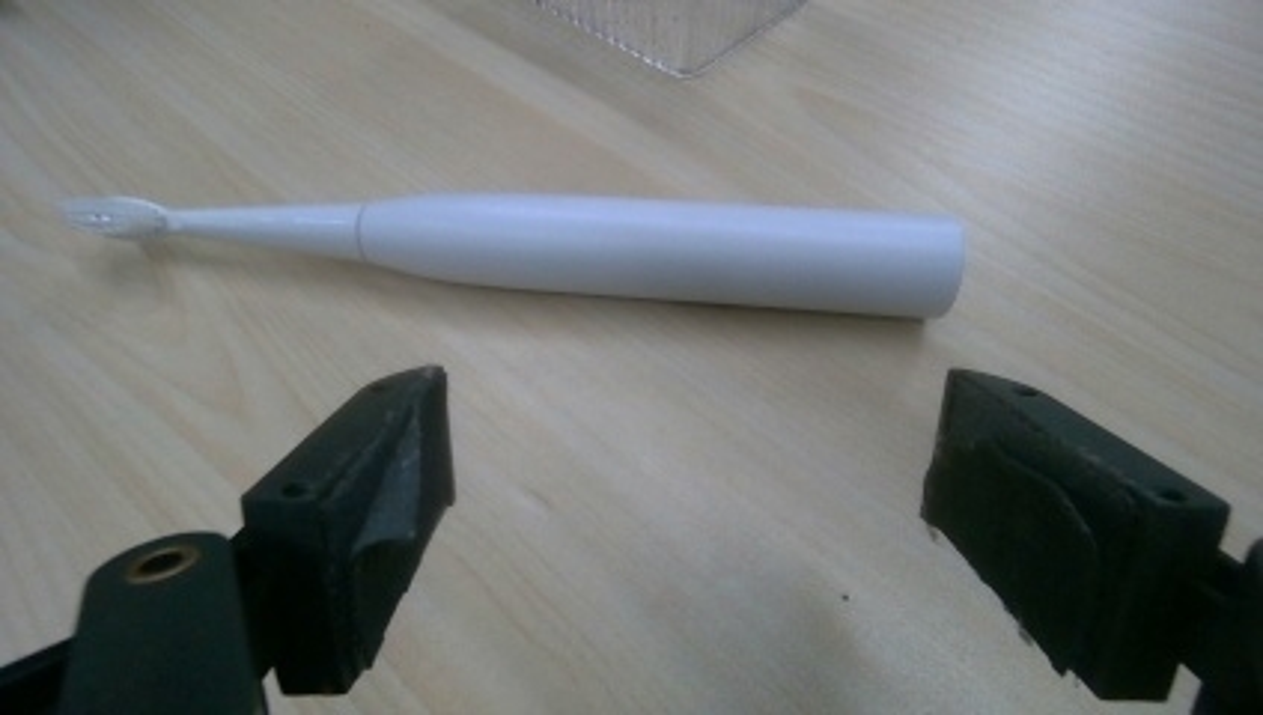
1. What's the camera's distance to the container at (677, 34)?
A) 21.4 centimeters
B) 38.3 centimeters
A) 21.4 centimeters
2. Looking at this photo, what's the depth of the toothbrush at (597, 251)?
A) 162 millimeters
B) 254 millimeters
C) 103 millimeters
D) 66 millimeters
A) 162 millimeters
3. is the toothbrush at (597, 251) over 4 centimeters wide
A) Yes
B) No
B) No
